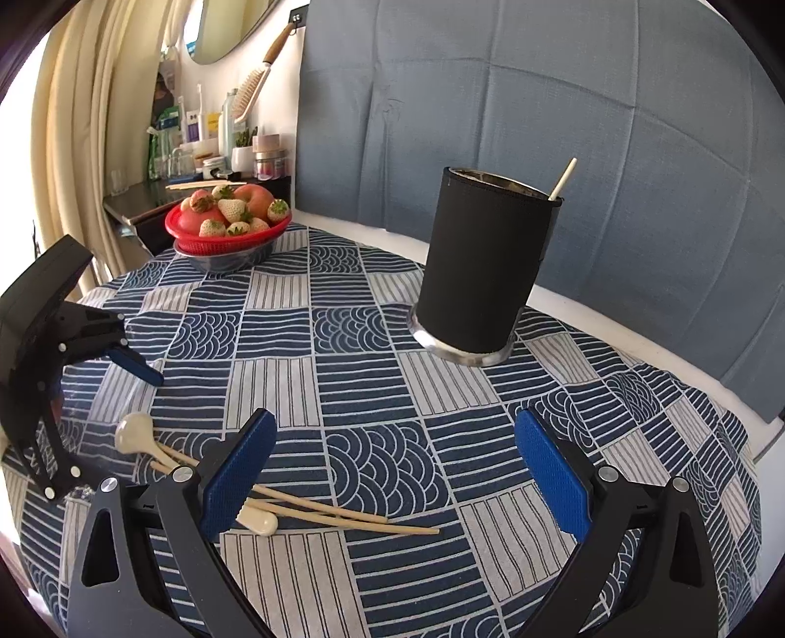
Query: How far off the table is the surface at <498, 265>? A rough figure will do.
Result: 98 millimetres
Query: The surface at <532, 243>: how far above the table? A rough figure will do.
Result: 121 millimetres
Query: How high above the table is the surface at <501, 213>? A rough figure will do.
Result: 140 millimetres
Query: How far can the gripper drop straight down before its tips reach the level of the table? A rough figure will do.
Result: 79 millimetres
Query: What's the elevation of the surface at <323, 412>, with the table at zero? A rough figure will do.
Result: 0 millimetres
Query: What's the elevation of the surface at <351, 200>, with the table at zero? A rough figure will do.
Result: 42 millimetres
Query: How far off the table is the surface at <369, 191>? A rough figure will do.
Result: 67 millimetres
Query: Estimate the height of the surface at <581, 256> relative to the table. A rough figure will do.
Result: 79 millimetres
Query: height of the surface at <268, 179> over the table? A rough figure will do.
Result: 70 millimetres
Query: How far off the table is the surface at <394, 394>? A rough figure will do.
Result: 0 millimetres
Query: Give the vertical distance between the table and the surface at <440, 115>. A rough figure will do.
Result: 218 millimetres
